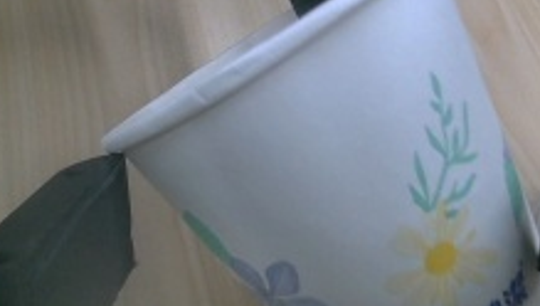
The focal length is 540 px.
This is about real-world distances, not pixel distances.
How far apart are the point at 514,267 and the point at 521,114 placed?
6.58 inches

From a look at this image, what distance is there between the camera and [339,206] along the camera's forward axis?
2.96 inches

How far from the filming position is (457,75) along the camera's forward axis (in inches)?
3.15

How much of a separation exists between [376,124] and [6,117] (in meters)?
0.166

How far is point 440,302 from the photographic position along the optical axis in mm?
101

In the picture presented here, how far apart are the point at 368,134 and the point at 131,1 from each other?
0.187 meters

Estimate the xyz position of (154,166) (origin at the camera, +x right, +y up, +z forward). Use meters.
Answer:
(-0.017, -0.002, 0.079)

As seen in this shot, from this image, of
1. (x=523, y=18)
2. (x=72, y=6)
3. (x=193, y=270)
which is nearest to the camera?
(x=193, y=270)

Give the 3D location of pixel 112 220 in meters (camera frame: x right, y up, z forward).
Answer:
(-0.026, -0.011, 0.088)

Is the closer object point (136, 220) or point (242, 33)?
point (136, 220)

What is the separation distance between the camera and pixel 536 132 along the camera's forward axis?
0.233 metres

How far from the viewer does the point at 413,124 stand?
0.075 m

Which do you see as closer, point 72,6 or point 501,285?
point 501,285

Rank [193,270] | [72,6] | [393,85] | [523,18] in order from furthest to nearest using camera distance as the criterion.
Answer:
[523,18] → [72,6] → [193,270] → [393,85]

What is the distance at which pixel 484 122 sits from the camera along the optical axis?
3.34 inches

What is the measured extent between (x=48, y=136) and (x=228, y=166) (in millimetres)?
143

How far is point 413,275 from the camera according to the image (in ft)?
0.318

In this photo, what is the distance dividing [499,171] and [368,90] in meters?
0.031

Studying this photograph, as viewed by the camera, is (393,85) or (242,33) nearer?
(393,85)

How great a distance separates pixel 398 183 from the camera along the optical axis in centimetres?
7.6

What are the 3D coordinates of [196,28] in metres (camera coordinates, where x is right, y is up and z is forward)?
(-0.031, 0.053, 0.231)

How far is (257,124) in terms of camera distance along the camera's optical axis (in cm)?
7.1

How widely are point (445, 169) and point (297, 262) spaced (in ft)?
0.090
